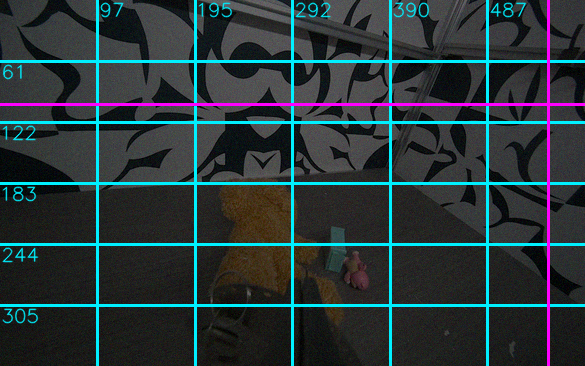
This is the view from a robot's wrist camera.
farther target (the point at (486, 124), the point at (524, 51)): point at (486, 124)
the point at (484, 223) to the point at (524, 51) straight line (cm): 46.6
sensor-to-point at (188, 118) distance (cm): 52.0
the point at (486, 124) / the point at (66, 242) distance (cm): 106.2
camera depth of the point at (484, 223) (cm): 65.6
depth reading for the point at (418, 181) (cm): 84.8
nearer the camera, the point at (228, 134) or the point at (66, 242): point at (66, 242)
